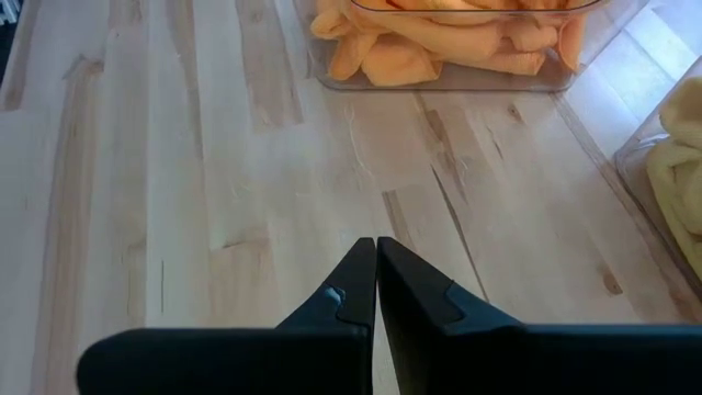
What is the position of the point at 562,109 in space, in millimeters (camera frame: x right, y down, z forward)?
(178, -74, 298)

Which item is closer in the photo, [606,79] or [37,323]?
[37,323]

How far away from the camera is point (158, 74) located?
0.336 metres

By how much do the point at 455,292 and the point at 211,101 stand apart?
0.304 m

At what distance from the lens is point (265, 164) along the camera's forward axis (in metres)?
0.286

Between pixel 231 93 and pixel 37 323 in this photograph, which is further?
pixel 231 93

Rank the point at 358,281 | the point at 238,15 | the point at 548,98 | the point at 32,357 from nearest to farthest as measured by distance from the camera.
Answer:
the point at 358,281 < the point at 32,357 < the point at 548,98 < the point at 238,15

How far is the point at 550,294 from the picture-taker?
0.763 ft

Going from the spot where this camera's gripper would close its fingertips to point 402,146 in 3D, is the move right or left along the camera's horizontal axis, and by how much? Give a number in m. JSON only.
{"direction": "right", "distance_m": 0.031}

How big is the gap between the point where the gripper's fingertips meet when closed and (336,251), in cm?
14.5

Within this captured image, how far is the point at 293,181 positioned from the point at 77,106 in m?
0.221

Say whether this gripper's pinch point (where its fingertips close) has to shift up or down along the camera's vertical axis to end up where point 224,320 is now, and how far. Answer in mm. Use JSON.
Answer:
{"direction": "down", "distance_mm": 63}

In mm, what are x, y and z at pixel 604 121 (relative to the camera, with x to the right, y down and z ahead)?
(209, -62, 291)

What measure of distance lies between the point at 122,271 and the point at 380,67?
247mm

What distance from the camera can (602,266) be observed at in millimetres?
239

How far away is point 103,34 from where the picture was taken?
1.198 feet

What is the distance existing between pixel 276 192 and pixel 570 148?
233 mm

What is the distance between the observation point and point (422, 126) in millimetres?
296

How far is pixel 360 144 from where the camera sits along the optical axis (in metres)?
0.291

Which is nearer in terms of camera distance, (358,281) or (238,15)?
(358,281)

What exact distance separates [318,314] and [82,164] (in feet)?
1.049

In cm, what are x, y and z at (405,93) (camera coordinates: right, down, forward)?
(4.8, -9.0, 31.2)

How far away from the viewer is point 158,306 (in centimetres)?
24.0

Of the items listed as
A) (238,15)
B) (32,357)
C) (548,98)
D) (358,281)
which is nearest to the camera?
(358,281)

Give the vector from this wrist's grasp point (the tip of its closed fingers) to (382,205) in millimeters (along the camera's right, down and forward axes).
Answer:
(13, -12, 157)

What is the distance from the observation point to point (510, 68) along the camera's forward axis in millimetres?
298

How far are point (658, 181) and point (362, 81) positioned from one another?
0.234m
